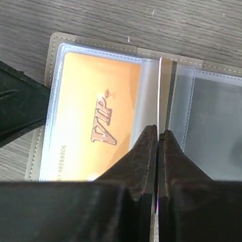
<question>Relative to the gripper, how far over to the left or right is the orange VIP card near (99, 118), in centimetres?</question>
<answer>I'd say 3.5 centimetres to the left.</answer>
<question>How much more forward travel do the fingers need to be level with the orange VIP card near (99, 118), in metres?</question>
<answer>Still 0.021 metres.</answer>
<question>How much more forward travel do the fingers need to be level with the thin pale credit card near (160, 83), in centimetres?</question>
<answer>3.4 centimetres forward.</answer>
